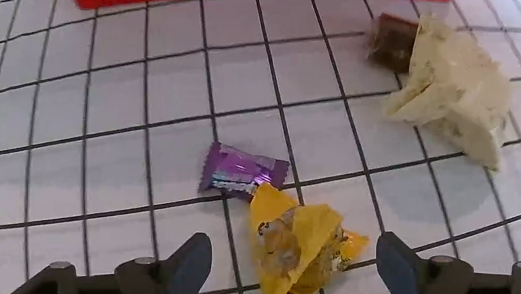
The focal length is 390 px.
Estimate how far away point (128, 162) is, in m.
0.196
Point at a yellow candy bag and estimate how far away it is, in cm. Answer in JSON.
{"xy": [299, 251], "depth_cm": 13.8}
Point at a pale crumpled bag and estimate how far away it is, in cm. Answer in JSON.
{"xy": [455, 87], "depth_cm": 18.7}
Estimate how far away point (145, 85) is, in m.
0.217
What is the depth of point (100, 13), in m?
0.237
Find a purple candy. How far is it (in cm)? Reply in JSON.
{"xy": [242, 170], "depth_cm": 19.0}
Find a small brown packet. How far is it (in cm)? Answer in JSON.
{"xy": [390, 43], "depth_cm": 22.0}
